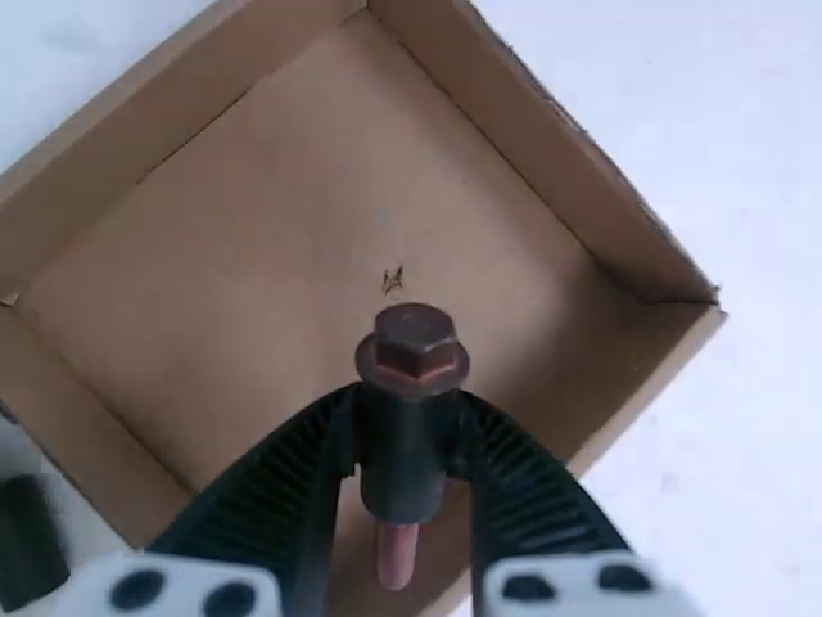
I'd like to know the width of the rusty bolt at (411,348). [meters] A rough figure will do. 0.02 m.
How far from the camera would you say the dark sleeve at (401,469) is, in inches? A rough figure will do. 4 in.
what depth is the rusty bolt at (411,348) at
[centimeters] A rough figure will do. 10 cm.
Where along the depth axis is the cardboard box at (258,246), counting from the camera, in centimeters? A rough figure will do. 20 cm.
